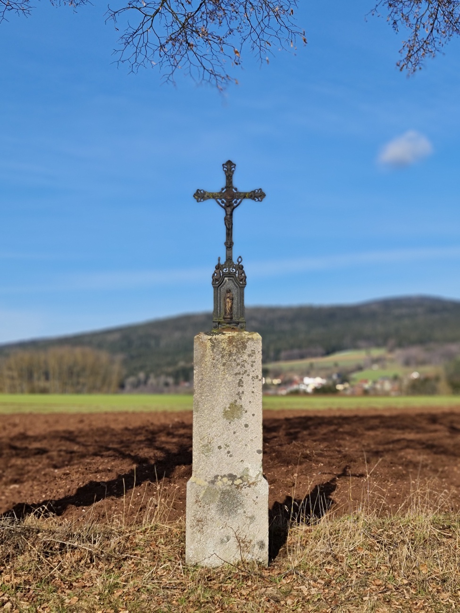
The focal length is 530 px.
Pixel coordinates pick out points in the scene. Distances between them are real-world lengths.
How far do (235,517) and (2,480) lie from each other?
728 cm

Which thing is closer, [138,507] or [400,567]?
[400,567]

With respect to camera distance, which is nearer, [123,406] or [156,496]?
[156,496]

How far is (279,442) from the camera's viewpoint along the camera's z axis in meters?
10.7

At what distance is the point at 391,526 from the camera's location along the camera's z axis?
7.41 meters

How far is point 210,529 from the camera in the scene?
20.9 feet

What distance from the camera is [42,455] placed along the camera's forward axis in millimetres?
12961

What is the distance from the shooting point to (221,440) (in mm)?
6328

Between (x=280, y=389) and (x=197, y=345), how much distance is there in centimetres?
4598

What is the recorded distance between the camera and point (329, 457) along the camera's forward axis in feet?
32.6

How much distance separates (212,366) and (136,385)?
63322 mm

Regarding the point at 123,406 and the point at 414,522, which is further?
the point at 123,406

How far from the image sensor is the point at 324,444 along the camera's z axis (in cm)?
1089

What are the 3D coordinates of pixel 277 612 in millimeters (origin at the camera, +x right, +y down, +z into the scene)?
(488, 3164, 5504)

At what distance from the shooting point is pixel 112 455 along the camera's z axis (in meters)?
10.7

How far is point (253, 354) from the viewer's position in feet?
21.1

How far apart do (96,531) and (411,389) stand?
2056 inches

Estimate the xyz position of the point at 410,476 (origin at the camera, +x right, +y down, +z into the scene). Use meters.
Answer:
(3.33, 3.15, 9.82)

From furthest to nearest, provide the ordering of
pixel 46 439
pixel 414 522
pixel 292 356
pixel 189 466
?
pixel 292 356 > pixel 46 439 > pixel 189 466 > pixel 414 522

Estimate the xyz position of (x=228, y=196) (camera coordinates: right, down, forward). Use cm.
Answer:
(-2, -142, 686)

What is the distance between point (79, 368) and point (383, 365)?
130ft

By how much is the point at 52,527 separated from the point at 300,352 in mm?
60346

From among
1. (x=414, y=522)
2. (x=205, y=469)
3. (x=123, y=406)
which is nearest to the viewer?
(x=205, y=469)
